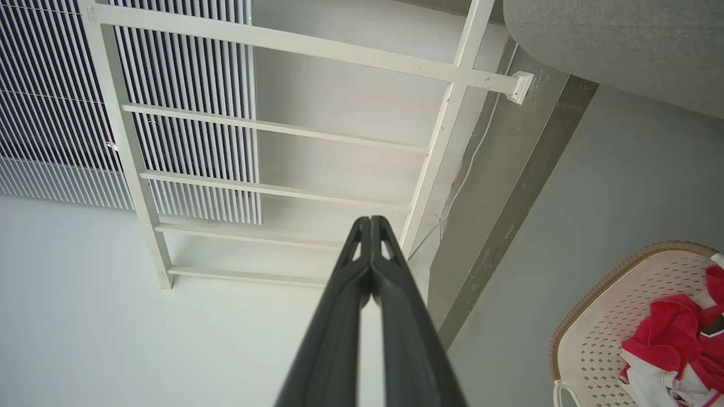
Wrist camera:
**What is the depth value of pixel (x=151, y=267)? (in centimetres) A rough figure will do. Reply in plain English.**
Pixel (x=151, y=267) sits about 104 centimeters away.

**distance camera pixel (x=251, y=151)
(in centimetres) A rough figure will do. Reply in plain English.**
Approximately 85 centimeters.

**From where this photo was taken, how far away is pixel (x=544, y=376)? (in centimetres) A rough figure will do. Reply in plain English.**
Around 59 centimeters.

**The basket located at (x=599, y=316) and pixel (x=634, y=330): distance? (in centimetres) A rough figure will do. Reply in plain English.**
6 centimeters or so.

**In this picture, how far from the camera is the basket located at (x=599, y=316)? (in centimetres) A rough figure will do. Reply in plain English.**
Maybe 38 centimeters.

